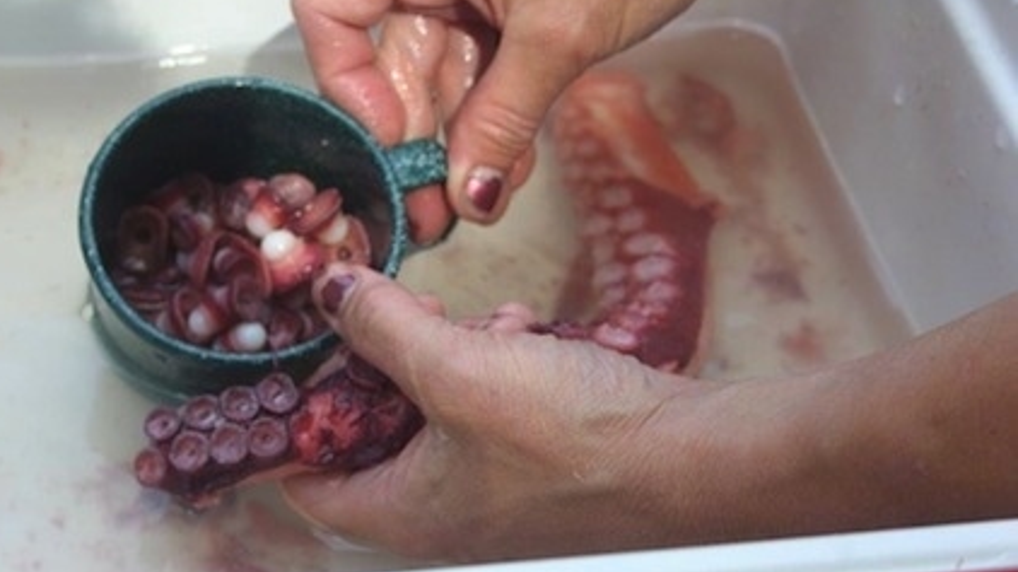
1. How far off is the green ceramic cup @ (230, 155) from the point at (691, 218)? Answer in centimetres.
14.6cm.
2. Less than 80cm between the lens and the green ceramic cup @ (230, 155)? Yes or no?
Yes.
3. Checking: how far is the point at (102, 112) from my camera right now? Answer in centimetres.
73.4cm.
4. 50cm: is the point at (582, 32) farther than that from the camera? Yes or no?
Yes.
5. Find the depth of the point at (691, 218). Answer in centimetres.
70.9cm.
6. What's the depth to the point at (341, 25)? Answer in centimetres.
64.7cm.
